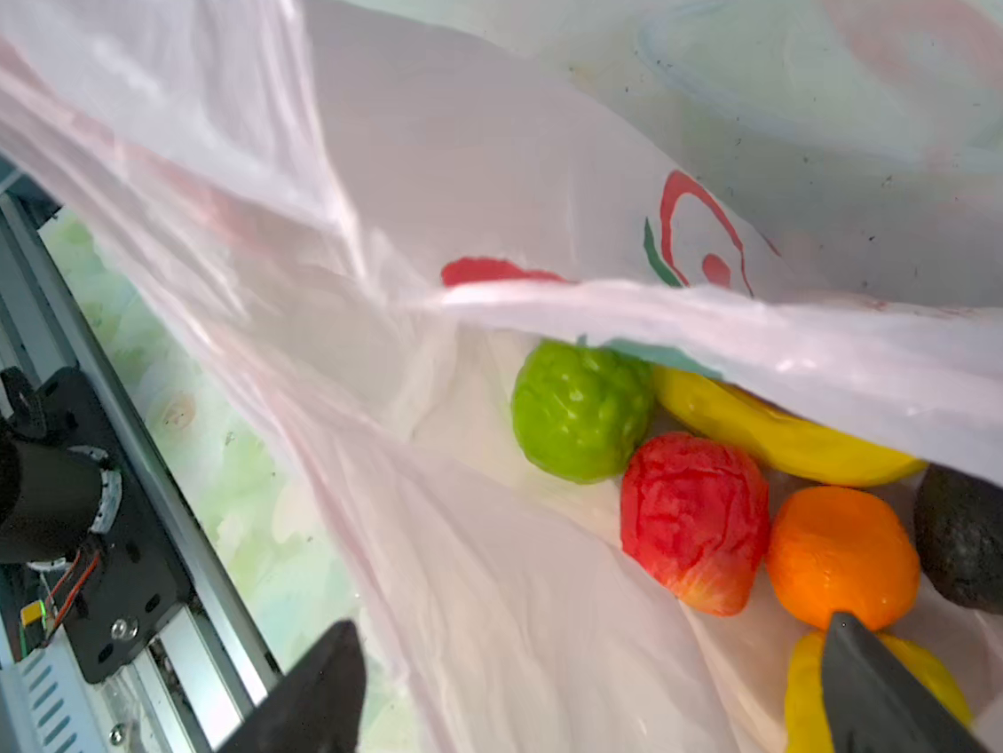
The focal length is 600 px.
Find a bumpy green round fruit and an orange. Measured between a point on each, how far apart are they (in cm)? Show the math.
Bumpy green round fruit: at (582, 389), depth ≈ 27.8 cm
Orange: at (843, 556), depth ≈ 24.3 cm
Difference in the image plane ≈ 12.0 cm
Depth difference = 27.8 - 24.3 = 3.5 cm
Distance = √(difference in the image plane² + depth difference²) = √(12.0² + 3.5²) = 12.5 cm
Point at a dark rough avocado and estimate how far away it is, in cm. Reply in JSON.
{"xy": [991, 544], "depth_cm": 23.7}
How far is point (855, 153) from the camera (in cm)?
36.9
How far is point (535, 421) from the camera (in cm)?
28.1
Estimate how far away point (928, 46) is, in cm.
38.5
